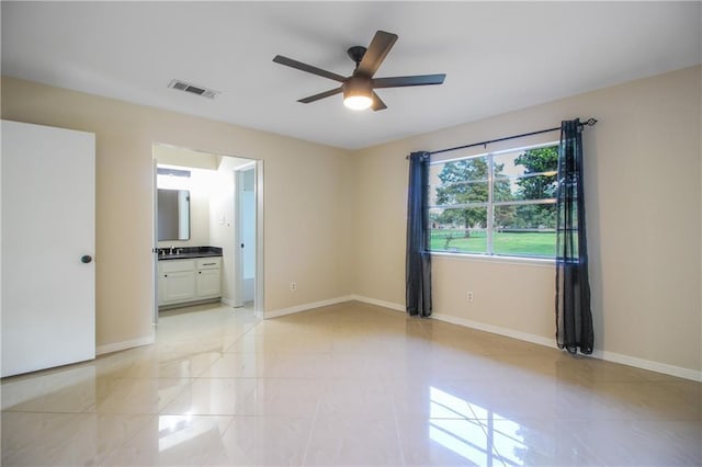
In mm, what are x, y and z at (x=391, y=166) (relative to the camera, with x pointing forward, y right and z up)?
(4793, 608, 1025)

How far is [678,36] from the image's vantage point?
7.04 ft

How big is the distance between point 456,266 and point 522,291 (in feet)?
2.63

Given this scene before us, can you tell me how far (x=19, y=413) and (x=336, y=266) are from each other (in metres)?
3.72

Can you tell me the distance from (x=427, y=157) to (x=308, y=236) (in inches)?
81.1

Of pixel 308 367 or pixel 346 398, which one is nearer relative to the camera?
pixel 346 398

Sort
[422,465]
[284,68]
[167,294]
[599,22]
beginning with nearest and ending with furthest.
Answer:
[422,465] → [599,22] → [284,68] → [167,294]

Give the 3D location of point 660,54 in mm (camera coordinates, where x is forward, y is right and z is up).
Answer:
(2350, 2308, 1336)

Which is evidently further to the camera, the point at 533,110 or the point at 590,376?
the point at 533,110

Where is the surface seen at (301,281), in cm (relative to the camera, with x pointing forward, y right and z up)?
(471, -75, -71)

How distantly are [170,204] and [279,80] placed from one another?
352 centimetres

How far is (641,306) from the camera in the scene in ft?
9.07

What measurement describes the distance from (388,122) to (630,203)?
8.32ft

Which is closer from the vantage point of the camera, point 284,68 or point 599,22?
point 599,22

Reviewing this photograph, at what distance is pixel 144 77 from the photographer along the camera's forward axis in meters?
2.65

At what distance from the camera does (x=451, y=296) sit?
4.09 m

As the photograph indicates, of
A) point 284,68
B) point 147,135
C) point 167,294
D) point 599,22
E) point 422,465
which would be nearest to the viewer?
point 422,465

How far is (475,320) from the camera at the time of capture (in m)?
3.86

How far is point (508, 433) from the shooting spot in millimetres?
1925

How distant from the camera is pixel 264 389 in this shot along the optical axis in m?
2.42

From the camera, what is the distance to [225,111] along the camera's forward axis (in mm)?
3461

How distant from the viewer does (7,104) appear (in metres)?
2.64

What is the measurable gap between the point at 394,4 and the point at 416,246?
9.62 ft
